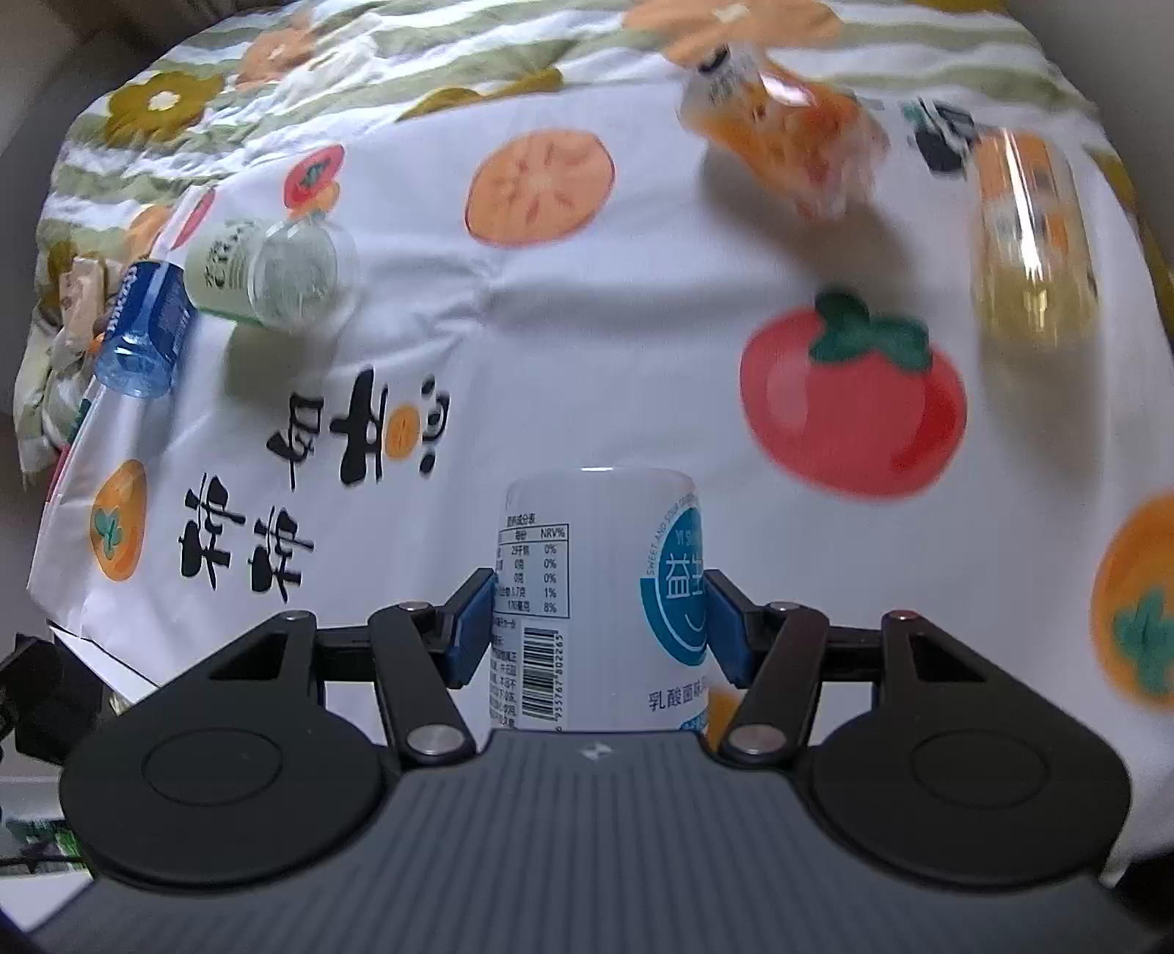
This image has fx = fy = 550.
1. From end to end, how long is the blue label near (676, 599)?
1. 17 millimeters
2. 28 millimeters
2. 28 millimeters
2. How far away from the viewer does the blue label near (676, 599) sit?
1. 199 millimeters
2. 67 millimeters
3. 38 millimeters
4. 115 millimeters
4. 115 millimeters
